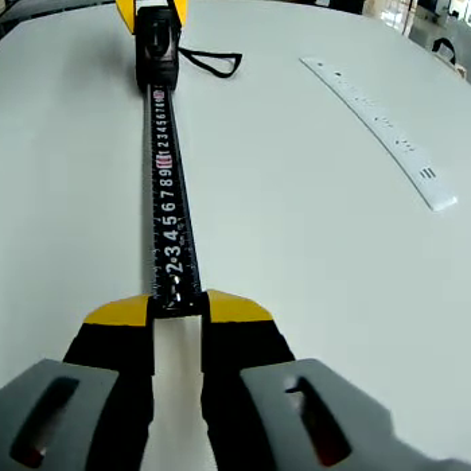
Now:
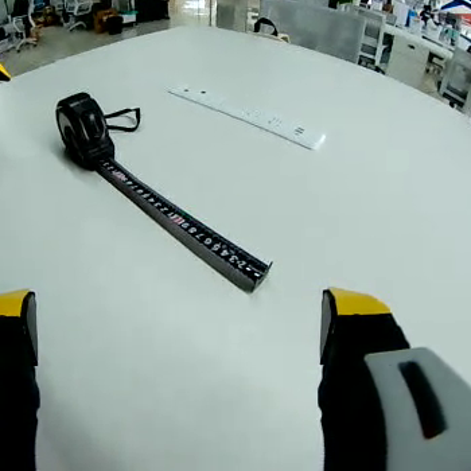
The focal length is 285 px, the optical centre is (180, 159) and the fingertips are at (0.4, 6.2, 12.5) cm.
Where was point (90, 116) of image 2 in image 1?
[157, 30]
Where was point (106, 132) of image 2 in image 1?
[175, 58]
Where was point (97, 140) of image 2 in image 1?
[158, 63]
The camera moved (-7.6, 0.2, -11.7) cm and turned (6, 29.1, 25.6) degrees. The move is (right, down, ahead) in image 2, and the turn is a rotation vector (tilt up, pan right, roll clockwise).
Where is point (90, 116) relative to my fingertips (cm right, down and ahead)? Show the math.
In image 1: (157, 30)
Lens distortion: significant, but it mostly cancels in the depth
With the camera's turn undone = (157, 30) rotated by (-6, -29.1, -25.6) degrees = (-64, 100)
Disparity in x = -64 - 90 = -154 px
Pixels from centre = -64 - 180 = -244 px
Depth = (focal length × move right - pixels from centre × move ahead) / disparity = (285 × (-7.6) - (-244) × (-11.7)) / (-154) = (-2166 - 2854.8) / (-154) = -5020.8 / (-154) = 32.6 cm
Right of the camera ≈ -10.7 cm
Down from the camera ≈ -5.1 cm
From the fingertips = (right, down, depth) - fingertips = (-10.7, -5.1, 32.6) - (0.4, 6.2, 12.5) = (-11.1, -11.3, 20.1) cm
Between the fingers? no
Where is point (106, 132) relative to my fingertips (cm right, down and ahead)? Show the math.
In image 1: (175, 58)
Lens distortion: small
With the camera's turn undone = (175, 58) rotated by (-6, -29.1, -25.6) degrees = (-25, 124)
Disparity in x = -25 - 106 = -131 px
Pixels from centre = -25 - 180 = -205 px
Depth = (focal length × move right - pixels from centre × move ahead) / disparity = (285 × (-7.6) - (-205) × (-11.7)) / (-131) = (-2166 - 2398.5) / (-131) = -4564.5 / (-131) = 34.8 cm
Right of the camera ≈ -9.2 cm
Down from the camera ≈ -3.4 cm
From the fingertips = (right, down, depth) - fingertips = (-9.2, -3.4, 34.8) - (0.4, 6.2, 12.5) = (-9.6, -9.6, 22.3) cm
Between the fingers? no
